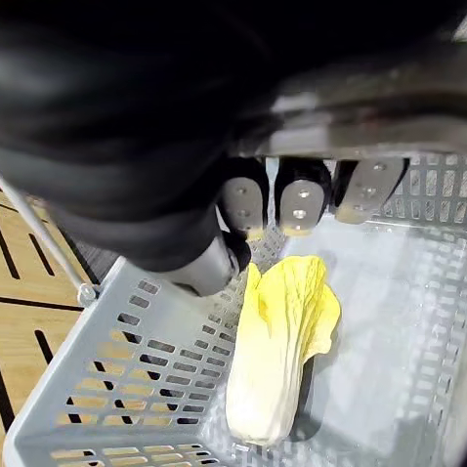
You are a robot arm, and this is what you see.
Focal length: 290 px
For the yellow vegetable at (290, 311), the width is 7.3 cm.
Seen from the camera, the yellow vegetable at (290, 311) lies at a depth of 27.3 cm.
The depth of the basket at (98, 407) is 23.6 cm.
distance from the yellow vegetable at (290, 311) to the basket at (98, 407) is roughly 17.8 cm
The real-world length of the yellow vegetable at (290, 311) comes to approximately 16.6 cm.
